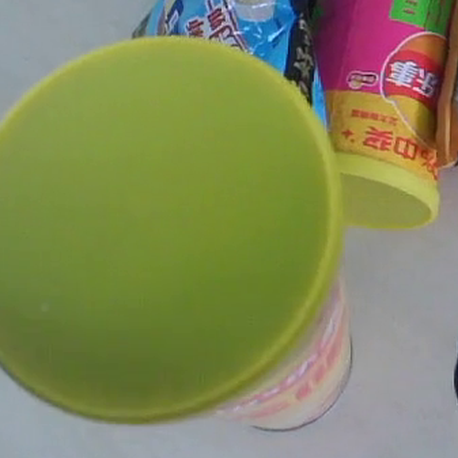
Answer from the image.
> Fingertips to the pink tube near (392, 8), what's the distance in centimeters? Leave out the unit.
21.4
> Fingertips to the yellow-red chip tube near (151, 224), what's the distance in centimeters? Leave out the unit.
2.2
